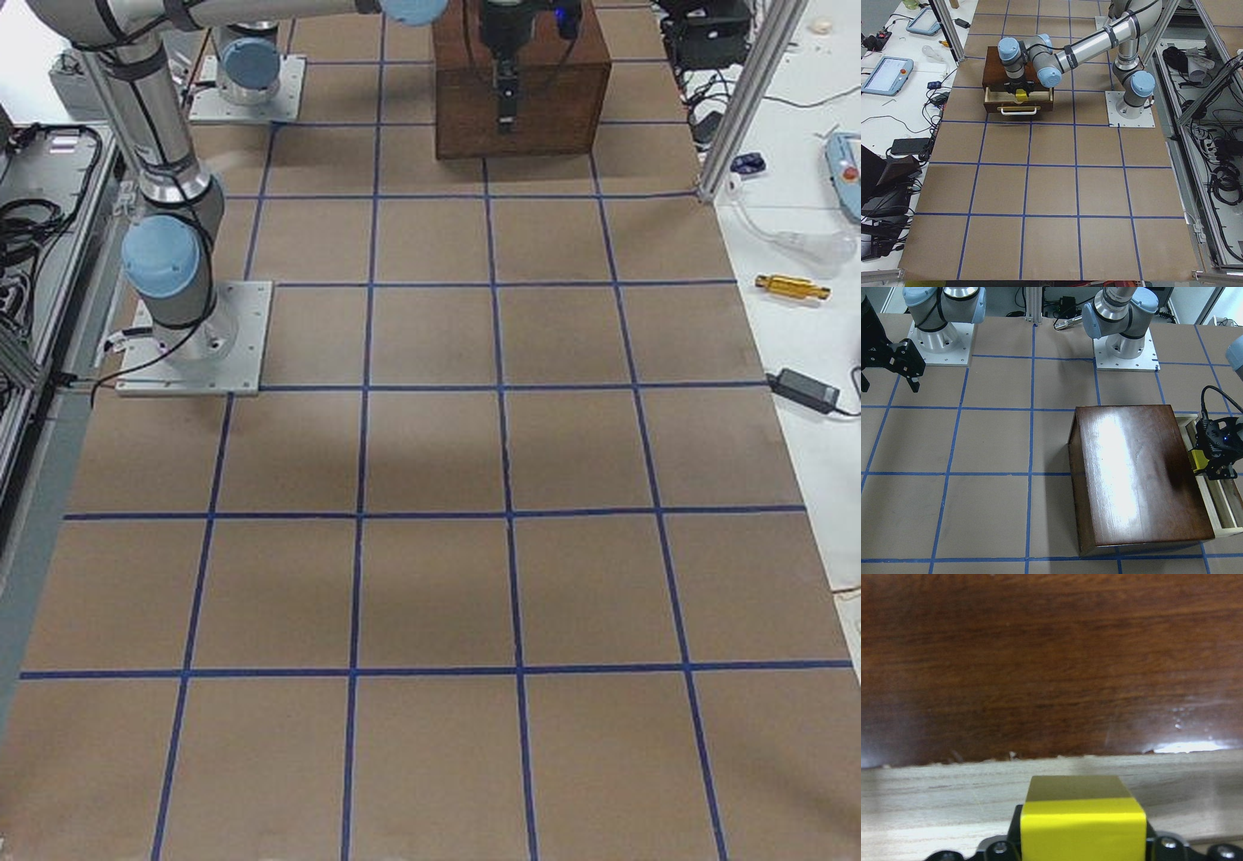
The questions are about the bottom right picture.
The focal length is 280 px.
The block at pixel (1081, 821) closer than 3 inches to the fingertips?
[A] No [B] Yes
[B]
